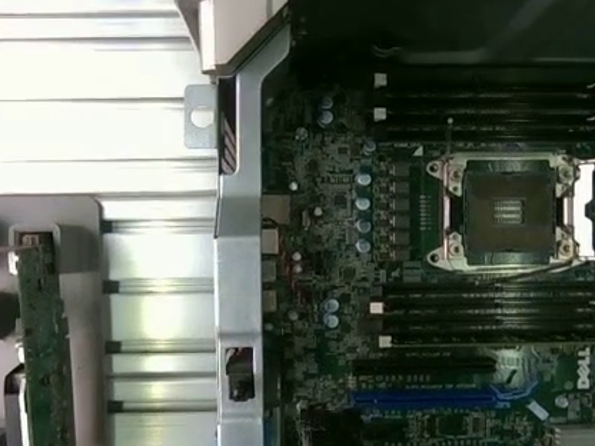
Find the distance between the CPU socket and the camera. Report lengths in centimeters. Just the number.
35.1
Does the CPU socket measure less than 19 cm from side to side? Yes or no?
Yes.
